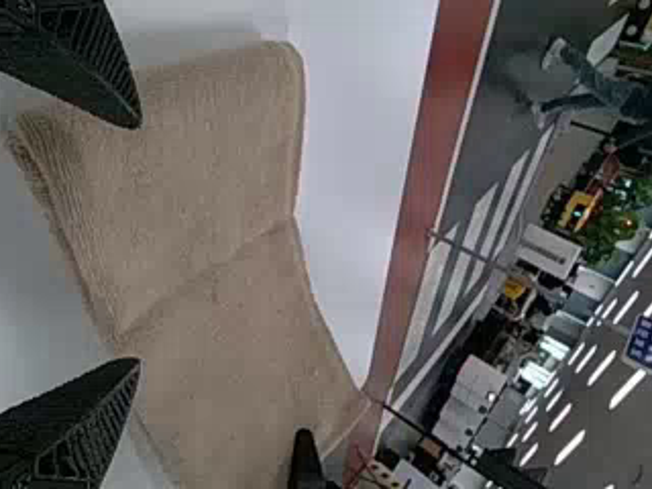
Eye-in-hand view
Compute the depth of the point at (247, 202) in camera coordinates.

~342mm

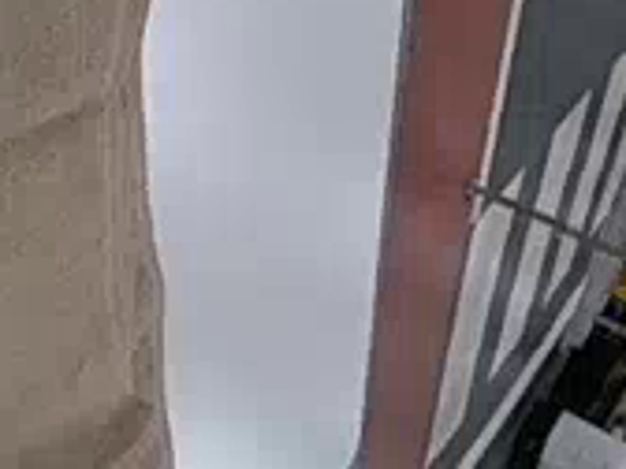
Compute the depth of the point at (545, 24) in camera coordinates.

~3413mm

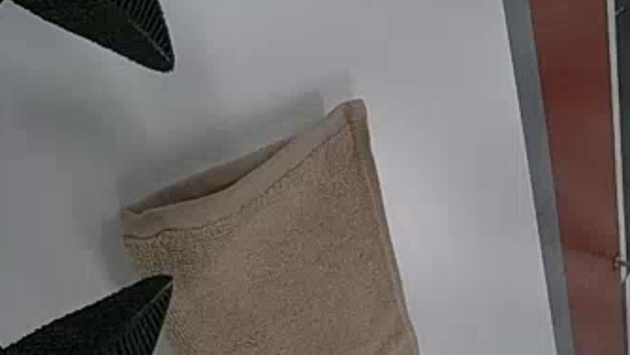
Compute the depth of the point at (407, 96) in camera coordinates.

~318mm

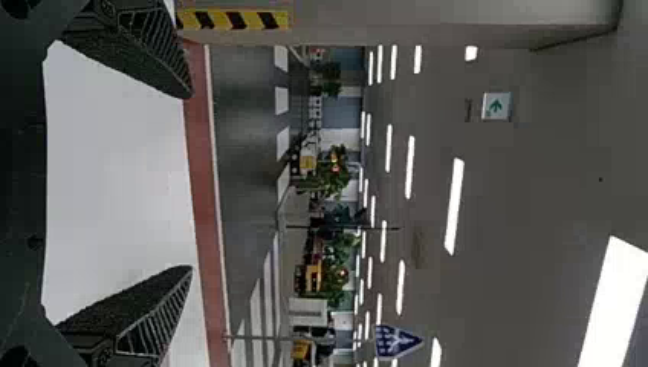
Compute the depth of the point at (502, 155) in camera coordinates.

~3155mm

